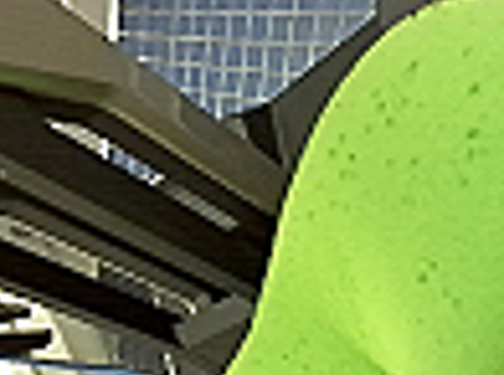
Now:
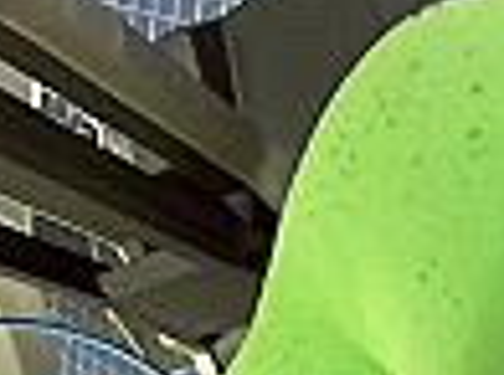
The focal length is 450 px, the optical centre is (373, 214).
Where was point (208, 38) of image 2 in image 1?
[258, 115]
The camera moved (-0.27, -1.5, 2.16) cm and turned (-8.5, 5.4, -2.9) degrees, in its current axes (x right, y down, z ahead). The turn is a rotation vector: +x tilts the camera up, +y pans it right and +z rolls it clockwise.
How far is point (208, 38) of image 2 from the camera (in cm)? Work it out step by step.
Same point in image 1: (258, 115)
Lens distortion: small
With the camera's turn undone = (258, 115) rotated by (8.5, -5.4, 2.9) degrees = (212, 31)
Parallax in y = 31 - 38 = -7 px, too small to triangulate
Depth: about 47.1 cm
